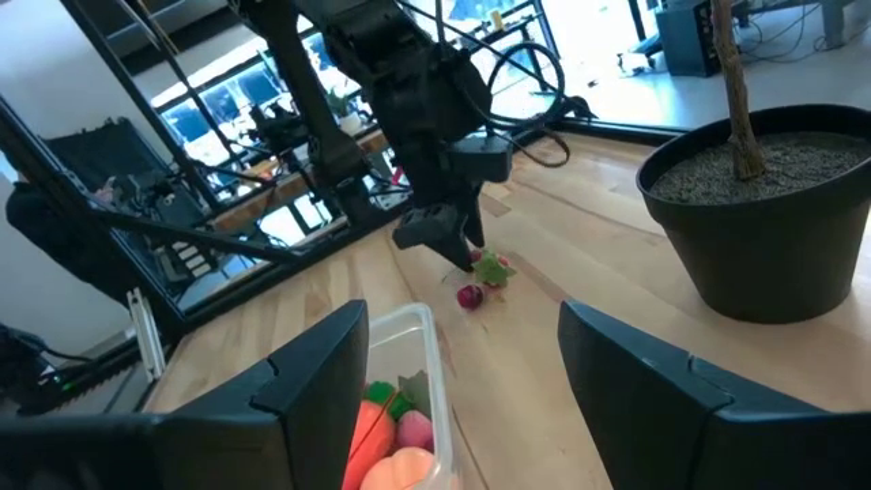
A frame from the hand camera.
the potted plant at (757, 202) side relative to gripper (left/right): right
the stem side relative to gripper (left/right): right
axial distance tip to the stem (millimetres): 159
wrist image vertical delta from the gripper axis to the stem (millimetres; count up as positive): 11
fingertips to the small red strawberry at (470, 294) (millimetres): 313
